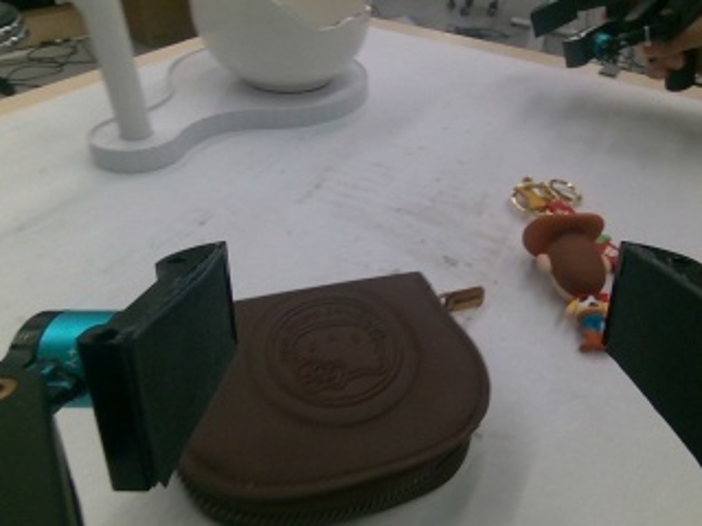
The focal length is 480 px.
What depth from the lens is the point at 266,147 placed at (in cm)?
33.6

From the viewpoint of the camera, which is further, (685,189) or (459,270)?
(685,189)

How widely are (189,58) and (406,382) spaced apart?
0.39 m

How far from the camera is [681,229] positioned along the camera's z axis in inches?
11.25

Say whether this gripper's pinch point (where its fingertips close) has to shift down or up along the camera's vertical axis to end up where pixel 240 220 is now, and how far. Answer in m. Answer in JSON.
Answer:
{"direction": "up", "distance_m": 0.030}

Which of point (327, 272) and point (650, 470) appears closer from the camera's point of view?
point (650, 470)

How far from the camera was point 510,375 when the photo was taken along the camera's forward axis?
19.4cm

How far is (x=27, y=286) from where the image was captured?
223mm

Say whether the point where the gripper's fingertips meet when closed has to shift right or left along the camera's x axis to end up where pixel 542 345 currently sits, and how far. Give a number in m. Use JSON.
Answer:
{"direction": "right", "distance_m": 0.069}

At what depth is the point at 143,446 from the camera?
0.228ft

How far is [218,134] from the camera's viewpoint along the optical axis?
1.138 feet

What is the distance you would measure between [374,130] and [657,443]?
0.915 ft

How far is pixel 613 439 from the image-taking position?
173 millimetres

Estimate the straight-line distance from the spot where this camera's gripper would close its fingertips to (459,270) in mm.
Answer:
139

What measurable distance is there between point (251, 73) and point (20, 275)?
0.692 ft

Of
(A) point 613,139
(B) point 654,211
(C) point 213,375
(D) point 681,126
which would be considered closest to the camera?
(C) point 213,375

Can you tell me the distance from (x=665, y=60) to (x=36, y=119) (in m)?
0.49

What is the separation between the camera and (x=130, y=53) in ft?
0.94

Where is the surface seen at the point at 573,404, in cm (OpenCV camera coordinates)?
(8.9, 5.6, 18.4)

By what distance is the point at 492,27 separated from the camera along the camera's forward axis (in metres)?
3.04

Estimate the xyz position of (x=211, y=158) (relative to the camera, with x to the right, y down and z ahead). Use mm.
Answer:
(-92, -70, 321)

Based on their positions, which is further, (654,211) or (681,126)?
(681,126)

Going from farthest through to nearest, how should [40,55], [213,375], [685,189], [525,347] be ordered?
[40,55] > [685,189] > [525,347] > [213,375]

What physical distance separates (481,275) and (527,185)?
0.294 feet

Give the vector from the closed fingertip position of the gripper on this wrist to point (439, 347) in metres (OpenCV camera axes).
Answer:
(0.016, 0.024, 0.059)

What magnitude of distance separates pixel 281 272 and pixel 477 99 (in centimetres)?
29.2

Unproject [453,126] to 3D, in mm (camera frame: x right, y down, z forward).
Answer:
(84, -112, 383)
